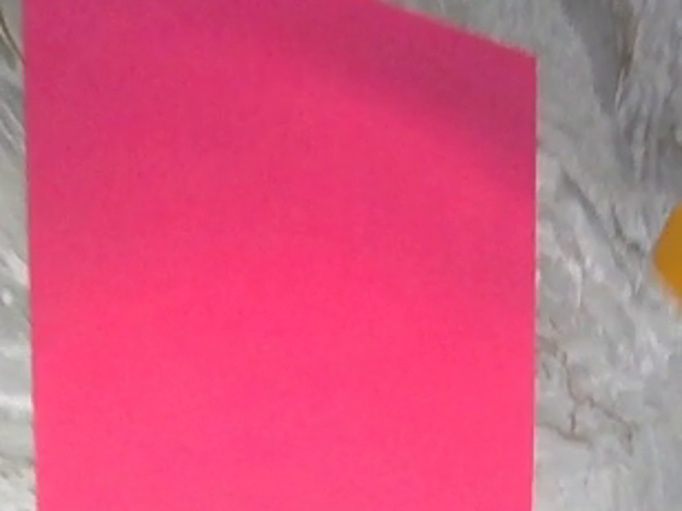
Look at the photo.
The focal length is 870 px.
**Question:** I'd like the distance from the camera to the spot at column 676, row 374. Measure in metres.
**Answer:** 0.402 metres

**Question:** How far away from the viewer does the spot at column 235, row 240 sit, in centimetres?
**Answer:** 21.2 centimetres

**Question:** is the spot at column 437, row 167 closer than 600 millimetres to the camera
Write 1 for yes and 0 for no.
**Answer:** 1

